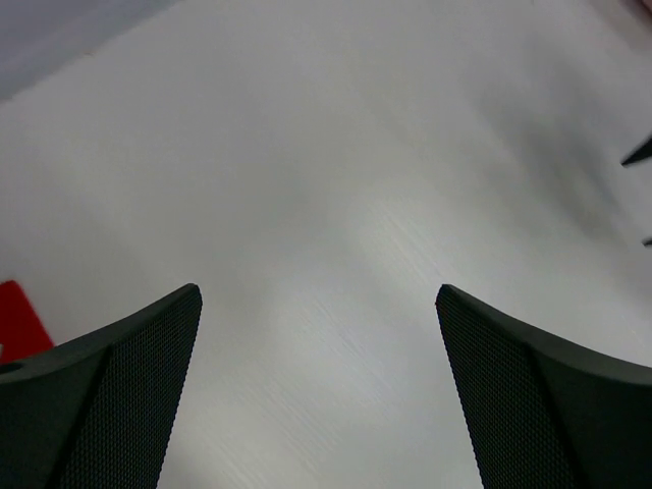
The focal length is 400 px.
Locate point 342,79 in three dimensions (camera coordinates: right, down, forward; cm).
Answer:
(1.6, -16.8, 40.2)

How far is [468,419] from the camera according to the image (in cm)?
12.3

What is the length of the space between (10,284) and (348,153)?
30.9cm

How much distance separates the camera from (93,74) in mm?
347

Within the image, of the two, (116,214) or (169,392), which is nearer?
(169,392)

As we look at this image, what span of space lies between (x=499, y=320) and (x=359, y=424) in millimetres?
300

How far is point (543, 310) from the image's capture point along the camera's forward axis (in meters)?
0.429

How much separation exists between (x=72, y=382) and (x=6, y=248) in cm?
32.1

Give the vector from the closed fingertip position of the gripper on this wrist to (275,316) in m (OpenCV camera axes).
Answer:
(-0.043, 0.045, 0.212)

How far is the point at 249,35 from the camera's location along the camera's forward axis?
1.260ft

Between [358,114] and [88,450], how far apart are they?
0.375 m

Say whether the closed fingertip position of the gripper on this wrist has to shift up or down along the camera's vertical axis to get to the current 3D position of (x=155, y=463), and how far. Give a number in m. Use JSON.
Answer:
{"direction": "down", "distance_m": 0.042}

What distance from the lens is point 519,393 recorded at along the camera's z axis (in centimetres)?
9.1

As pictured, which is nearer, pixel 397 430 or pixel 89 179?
pixel 89 179

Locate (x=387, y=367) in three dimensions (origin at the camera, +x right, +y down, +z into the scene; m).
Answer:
(0.058, 0.115, 0.382)

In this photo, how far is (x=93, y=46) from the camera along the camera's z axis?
13.87 inches

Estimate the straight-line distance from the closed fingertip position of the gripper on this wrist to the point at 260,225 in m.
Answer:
0.228

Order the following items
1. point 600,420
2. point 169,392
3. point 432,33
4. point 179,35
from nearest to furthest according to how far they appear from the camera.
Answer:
point 600,420 < point 169,392 < point 179,35 < point 432,33

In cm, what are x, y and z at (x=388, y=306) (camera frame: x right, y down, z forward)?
(6.0, 5.8, 38.8)

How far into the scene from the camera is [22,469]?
6.6 centimetres

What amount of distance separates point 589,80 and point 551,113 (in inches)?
2.99

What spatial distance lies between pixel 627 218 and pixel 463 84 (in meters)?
0.256

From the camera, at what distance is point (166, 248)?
345mm

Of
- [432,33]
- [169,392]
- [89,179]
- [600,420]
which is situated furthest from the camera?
[432,33]

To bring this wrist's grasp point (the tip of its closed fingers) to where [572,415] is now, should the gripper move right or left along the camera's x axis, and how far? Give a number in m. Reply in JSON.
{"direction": "right", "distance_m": 0.048}

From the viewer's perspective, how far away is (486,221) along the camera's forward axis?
424 millimetres

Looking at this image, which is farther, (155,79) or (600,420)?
(155,79)
